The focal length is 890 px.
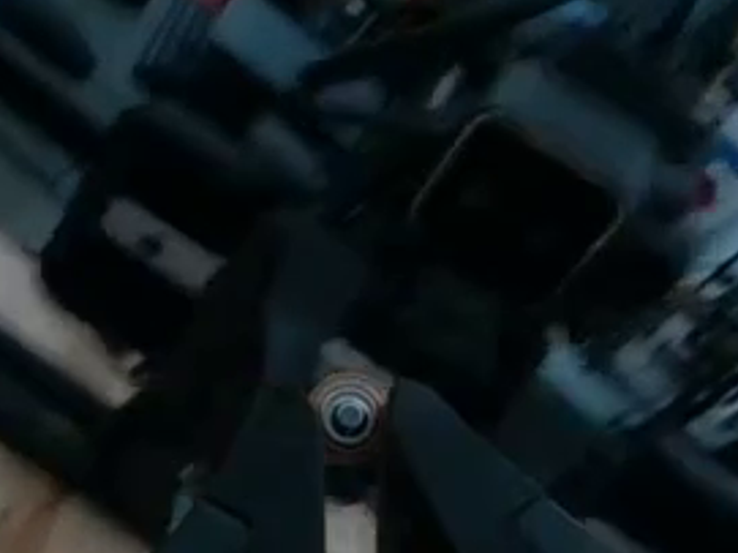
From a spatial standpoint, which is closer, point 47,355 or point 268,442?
point 268,442

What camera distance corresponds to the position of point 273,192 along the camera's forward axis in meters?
0.226

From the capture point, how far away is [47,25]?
746mm

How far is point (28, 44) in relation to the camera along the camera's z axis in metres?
0.732

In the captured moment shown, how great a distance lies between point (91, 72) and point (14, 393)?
0.392 metres

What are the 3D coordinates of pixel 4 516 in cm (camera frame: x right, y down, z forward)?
(-19.3, 12.7, 44.6)

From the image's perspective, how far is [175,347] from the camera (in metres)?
0.222

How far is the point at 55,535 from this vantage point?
0.465 meters

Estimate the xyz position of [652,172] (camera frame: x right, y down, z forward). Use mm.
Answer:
(70, -26, 235)

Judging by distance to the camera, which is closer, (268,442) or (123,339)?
(268,442)

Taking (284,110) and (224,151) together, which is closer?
(224,151)

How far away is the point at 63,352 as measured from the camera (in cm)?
57.3

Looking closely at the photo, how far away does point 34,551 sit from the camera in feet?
1.463

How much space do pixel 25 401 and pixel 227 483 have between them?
18.00 inches

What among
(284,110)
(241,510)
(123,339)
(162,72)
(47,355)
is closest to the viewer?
(241,510)

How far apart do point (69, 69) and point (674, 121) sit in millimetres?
617

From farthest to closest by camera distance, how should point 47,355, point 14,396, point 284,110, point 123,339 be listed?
point 284,110
point 47,355
point 14,396
point 123,339

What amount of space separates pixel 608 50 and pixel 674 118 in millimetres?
27

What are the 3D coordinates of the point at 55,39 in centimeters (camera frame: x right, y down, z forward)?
(-27.7, -20.9, 75.1)

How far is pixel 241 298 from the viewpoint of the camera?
20.4 cm

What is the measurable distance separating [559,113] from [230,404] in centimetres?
11.2

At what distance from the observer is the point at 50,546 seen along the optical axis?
45.7cm
